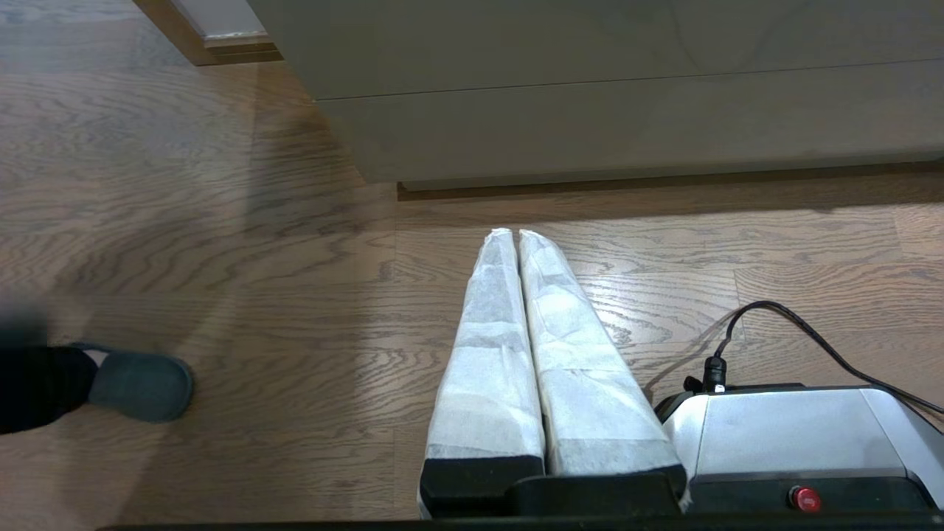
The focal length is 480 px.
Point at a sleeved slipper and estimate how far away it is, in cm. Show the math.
Location: (142, 386)
Edges: (123, 414), (133, 353)
Size in pixels = √((133 − 123)² + (414 − 353)²) = 62 px
Physical size ≈ 10.8 cm
Depth = focal length × physical size ÷ size in pixels = 480 × 10.8 ÷ 62 = 83.6 cm
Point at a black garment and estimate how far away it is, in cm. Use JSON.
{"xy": [63, 375], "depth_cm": 79.9}
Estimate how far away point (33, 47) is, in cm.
111.2
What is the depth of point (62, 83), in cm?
108.0
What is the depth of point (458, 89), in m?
0.60
